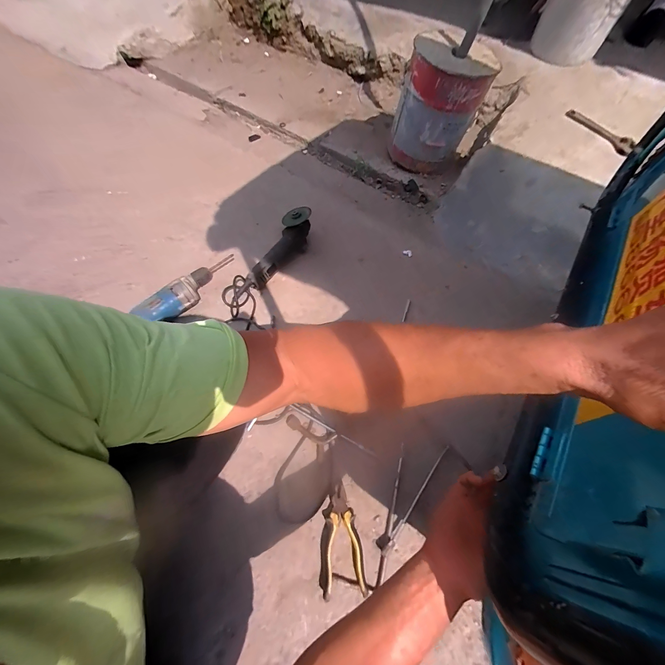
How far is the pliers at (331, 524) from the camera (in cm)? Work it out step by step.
Edge pixels: (342, 482), (360, 591)
Real size across the line of sight ≈ 21.8 cm
Size in the image = √((360 - 342)² + (591 - 482)²) = 110 px
Focal length ≈ 300 px
Distance = focal length · real size / size in the image = 300 · 21.8 / 110 = 59.5 cm
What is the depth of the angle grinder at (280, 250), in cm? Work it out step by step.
Edge pixels: (308, 207), (257, 289)
Real size across the line of sight ≈ 30.2 cm
Size in the image = √((308 - 257)² + (289 - 207)²) = 97 px
Distance = focal length · real size / size in the image = 300 · 30.2 / 97 = 93.4 cm
